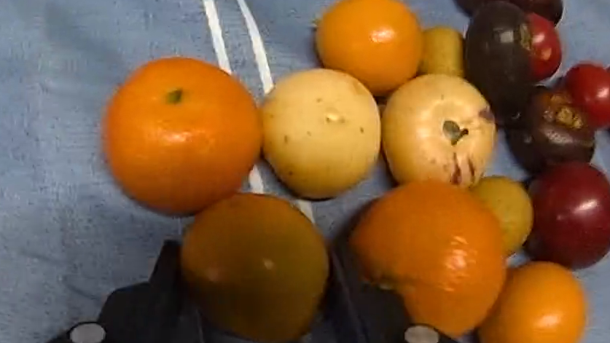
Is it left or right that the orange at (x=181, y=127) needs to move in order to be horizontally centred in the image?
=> right
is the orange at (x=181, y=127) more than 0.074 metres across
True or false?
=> false
